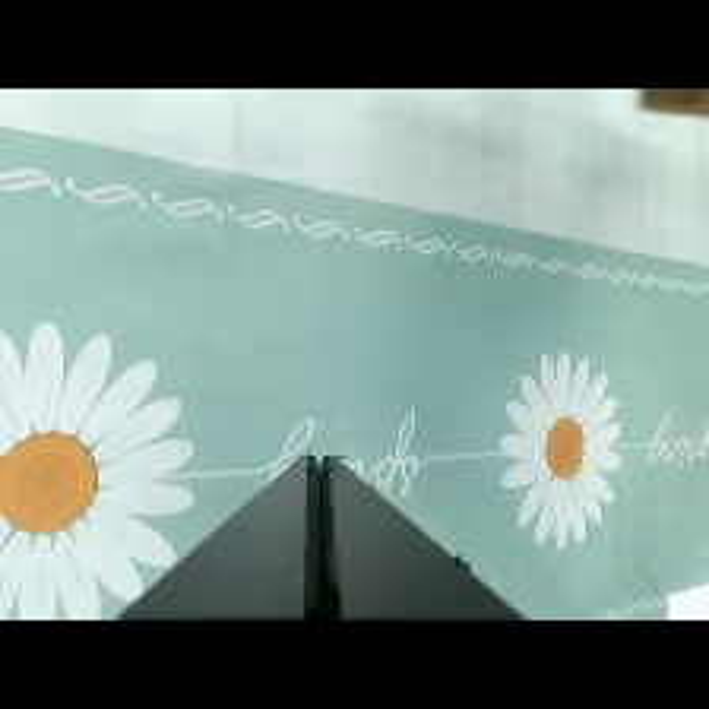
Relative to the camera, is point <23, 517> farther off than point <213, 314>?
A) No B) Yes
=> A
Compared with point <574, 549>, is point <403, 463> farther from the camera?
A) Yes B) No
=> B
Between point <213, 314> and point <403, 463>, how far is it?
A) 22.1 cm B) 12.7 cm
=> B
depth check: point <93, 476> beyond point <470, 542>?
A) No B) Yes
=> A
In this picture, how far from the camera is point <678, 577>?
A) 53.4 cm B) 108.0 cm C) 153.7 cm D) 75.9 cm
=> A
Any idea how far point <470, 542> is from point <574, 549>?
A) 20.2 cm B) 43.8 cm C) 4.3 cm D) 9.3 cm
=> D
